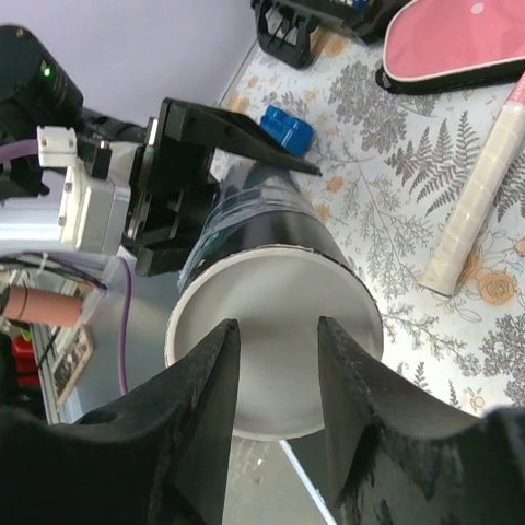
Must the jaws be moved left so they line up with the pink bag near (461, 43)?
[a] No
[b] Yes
a
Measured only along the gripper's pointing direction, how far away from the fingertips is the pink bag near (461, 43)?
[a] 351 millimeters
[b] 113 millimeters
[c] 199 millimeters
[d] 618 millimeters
a
